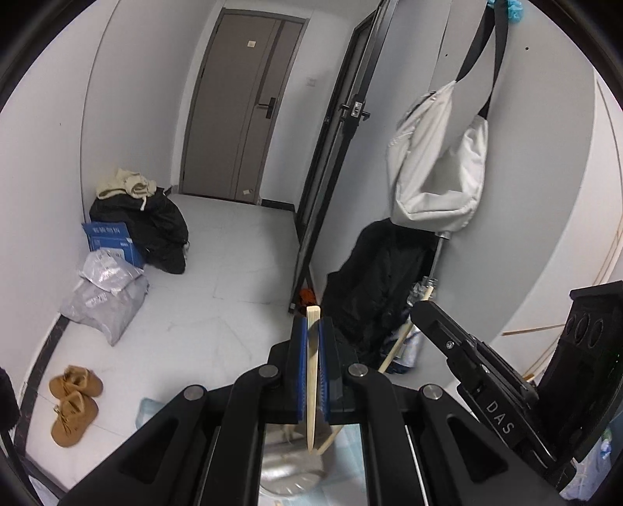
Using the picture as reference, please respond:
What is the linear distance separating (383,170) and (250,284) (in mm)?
926

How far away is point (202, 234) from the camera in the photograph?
161.7cm

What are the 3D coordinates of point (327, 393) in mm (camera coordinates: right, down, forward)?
(5, 41, 70)

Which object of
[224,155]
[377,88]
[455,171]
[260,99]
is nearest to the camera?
[455,171]

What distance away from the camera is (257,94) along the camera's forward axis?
1741 millimetres

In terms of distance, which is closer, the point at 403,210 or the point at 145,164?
the point at 403,210

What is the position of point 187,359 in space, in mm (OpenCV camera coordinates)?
(-495, 373, 816)

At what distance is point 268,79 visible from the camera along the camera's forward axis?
5.457ft

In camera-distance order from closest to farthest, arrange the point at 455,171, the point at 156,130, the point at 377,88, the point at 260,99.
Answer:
the point at 455,171 < the point at 377,88 < the point at 156,130 < the point at 260,99

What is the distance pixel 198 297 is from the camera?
1117 mm

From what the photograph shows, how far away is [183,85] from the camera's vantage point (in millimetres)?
1460

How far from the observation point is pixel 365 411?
6.4 centimetres

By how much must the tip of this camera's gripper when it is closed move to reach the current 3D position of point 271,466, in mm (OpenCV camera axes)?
(-49, 214, 86)

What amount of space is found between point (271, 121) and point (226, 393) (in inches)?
91.42

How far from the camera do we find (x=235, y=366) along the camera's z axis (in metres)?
0.867

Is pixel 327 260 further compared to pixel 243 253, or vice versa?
pixel 243 253

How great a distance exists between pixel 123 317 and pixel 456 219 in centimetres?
115.8

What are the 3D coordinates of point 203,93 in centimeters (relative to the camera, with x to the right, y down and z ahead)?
(-99.1, -159.1, 163.2)

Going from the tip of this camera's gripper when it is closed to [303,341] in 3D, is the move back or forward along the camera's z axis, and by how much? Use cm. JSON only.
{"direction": "back", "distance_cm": 3.2}

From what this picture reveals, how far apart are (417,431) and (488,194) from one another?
1.484 ft

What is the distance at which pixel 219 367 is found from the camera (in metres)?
0.839

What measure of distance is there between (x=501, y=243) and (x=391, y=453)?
42.1cm

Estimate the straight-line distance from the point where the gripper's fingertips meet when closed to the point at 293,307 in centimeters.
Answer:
105.7

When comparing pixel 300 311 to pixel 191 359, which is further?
pixel 300 311

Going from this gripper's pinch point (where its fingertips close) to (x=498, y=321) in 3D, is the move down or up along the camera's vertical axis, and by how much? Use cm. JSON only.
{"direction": "down", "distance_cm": 6.0}

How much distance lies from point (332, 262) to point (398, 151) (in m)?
0.805

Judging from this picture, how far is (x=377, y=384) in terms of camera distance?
6.9cm
